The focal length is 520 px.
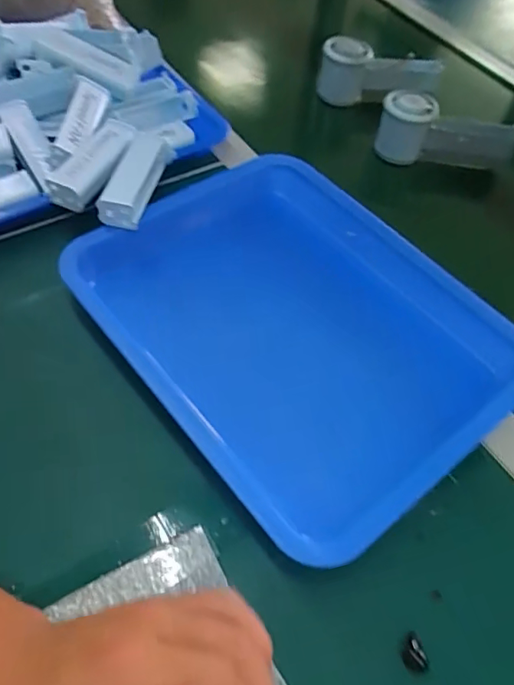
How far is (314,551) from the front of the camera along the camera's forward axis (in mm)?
309

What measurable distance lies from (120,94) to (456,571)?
54.3 centimetres

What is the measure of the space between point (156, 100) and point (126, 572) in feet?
1.536

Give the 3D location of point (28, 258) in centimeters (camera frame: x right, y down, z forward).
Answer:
(-20.7, -7.6, 47.6)

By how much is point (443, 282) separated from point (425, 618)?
27.6 centimetres

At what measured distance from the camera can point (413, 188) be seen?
25.28 inches

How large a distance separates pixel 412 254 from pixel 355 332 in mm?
101

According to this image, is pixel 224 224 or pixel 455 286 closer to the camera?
pixel 455 286

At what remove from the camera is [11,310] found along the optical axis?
462 millimetres

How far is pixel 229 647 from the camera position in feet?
0.769

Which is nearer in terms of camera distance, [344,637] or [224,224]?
[344,637]

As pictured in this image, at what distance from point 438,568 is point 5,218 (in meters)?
0.454

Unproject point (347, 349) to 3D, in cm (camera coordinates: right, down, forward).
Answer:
(9.3, 0.7, 53.6)

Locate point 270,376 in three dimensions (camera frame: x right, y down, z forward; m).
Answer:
(0.015, 0.037, 0.562)

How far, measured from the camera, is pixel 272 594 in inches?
12.70

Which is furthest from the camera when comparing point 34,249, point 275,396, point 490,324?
point 275,396

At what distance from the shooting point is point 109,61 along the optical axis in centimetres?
54.8

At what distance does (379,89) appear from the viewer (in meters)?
0.666

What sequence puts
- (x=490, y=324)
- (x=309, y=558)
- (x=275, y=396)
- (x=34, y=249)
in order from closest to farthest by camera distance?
(x=309, y=558) → (x=490, y=324) → (x=34, y=249) → (x=275, y=396)

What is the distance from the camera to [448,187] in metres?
0.658

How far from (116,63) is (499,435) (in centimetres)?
51.4

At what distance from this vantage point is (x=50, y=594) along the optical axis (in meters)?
0.310

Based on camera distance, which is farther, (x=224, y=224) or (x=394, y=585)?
(x=224, y=224)
